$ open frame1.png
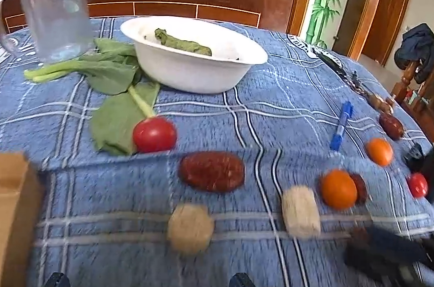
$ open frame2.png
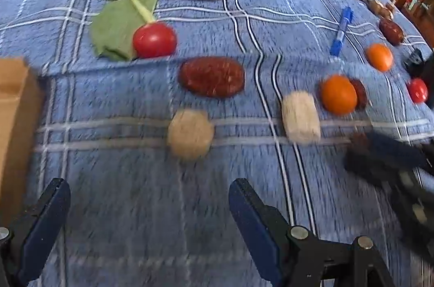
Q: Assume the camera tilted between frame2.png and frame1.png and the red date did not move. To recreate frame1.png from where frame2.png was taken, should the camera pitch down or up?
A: up
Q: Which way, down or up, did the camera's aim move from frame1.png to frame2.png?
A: down
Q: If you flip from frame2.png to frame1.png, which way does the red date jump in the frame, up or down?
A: down
